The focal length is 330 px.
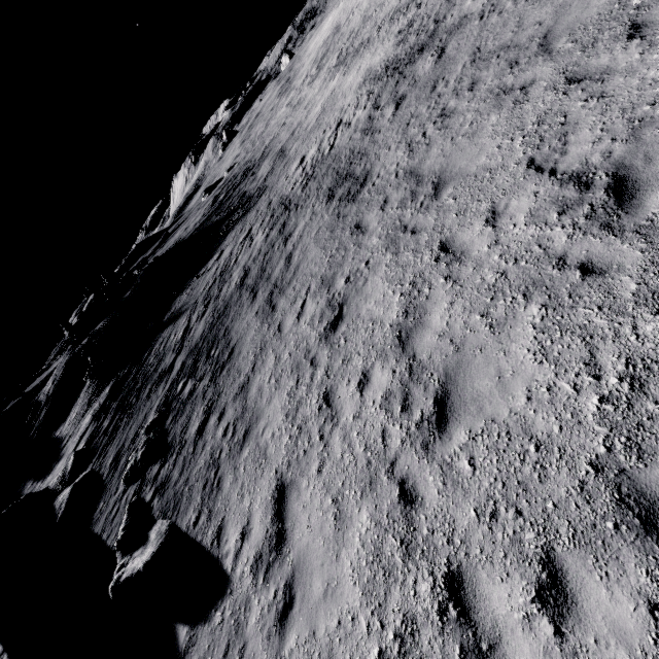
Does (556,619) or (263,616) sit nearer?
(556,619)

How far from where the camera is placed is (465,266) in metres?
6.30

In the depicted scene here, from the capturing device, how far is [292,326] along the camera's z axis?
1015 cm

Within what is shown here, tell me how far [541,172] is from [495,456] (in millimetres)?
5207

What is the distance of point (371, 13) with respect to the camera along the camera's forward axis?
94.6 feet

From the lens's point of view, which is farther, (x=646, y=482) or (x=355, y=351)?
(x=355, y=351)

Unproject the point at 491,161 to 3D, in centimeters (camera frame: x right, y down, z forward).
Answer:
(358, -372, 727)

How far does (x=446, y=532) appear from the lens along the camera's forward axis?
427 cm

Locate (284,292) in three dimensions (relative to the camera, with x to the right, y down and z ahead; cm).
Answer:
(-161, -132, 1187)

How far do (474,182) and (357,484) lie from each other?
675 centimetres

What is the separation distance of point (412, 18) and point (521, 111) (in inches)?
626

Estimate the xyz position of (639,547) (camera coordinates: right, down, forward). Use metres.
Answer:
(2.86, 2.00, 3.03)

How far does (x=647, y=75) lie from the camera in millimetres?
5445

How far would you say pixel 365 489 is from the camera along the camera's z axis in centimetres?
548

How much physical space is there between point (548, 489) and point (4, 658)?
19.1 m

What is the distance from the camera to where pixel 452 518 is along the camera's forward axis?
169 inches

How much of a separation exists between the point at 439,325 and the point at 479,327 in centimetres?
78

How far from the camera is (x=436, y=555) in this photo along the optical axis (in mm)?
4223

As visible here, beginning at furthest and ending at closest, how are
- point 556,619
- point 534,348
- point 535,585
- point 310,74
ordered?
point 310,74 → point 534,348 → point 535,585 → point 556,619

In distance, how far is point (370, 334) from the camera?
7.37 m

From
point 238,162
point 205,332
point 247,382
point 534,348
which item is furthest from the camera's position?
point 238,162

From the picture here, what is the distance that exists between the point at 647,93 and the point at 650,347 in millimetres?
4557

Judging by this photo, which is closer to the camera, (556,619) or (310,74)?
(556,619)
